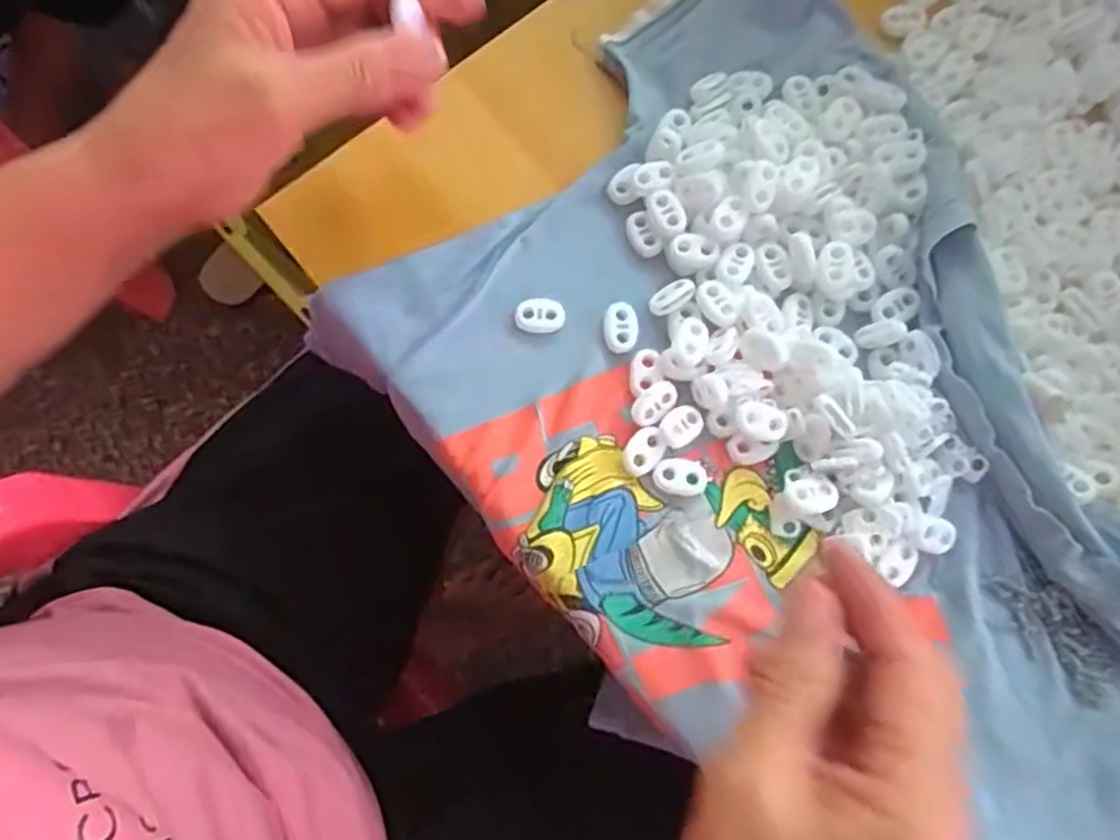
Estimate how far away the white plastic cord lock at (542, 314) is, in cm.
33.0
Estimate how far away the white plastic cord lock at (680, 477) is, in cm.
31.2
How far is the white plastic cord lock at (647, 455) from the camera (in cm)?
31.4
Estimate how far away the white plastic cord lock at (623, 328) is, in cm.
32.7
